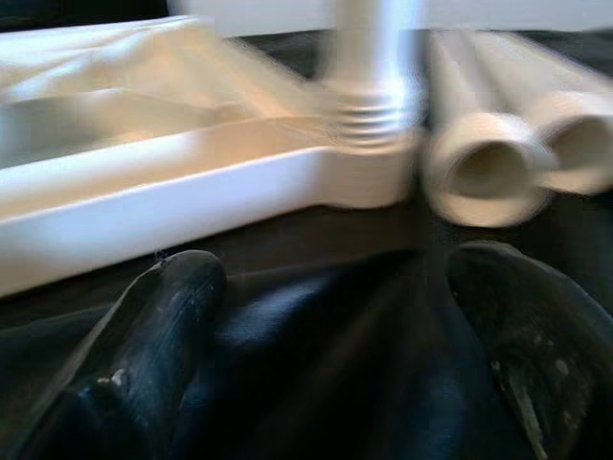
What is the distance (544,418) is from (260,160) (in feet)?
0.42

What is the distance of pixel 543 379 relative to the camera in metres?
0.07

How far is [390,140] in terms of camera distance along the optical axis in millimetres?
174

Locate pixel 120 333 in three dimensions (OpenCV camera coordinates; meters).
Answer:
(-0.030, 0.018, 0.063)

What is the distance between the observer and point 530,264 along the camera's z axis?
0.238 ft

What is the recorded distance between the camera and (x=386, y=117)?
16.9 cm

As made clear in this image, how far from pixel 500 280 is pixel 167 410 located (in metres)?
0.07

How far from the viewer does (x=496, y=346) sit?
0.243ft

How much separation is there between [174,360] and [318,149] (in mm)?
122

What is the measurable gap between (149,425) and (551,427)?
2.55 inches

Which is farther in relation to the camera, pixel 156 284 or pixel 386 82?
pixel 386 82

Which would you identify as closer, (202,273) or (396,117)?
(202,273)

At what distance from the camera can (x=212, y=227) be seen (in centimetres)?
16.8

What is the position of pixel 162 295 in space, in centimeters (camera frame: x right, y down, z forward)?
(-2.6, 1.3, 7.1)

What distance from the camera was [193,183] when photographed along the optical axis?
15.0cm

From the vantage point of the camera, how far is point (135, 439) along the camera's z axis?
0.197ft
